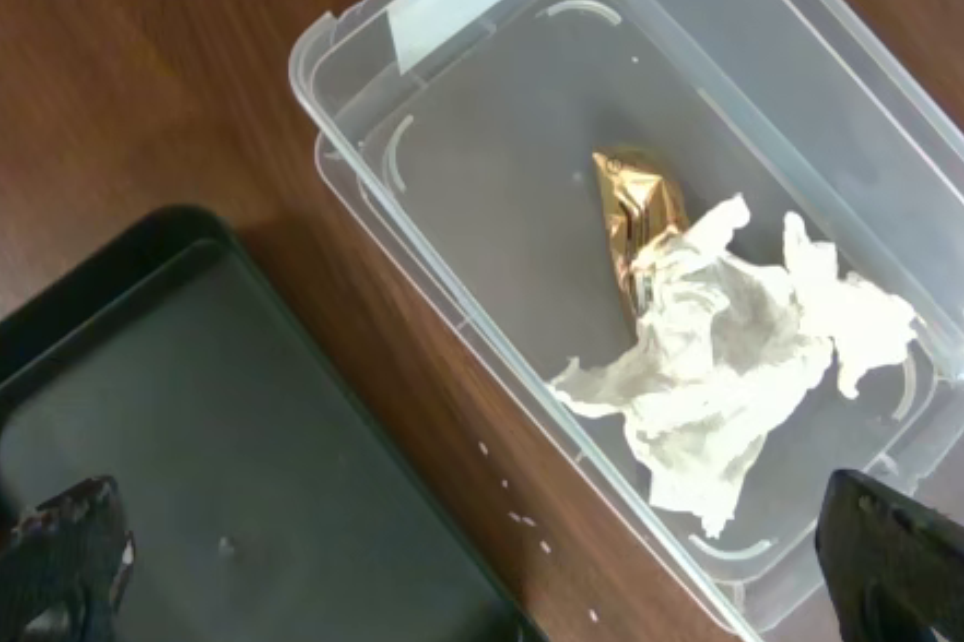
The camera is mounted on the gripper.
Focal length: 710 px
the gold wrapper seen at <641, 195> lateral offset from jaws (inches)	3 right
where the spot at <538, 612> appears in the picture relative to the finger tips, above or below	below
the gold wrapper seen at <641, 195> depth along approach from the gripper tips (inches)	9
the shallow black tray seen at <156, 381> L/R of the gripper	left
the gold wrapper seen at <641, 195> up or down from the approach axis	down
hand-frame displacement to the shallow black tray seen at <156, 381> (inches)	6 left / 5 down / 8 forward
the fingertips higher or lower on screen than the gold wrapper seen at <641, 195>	lower
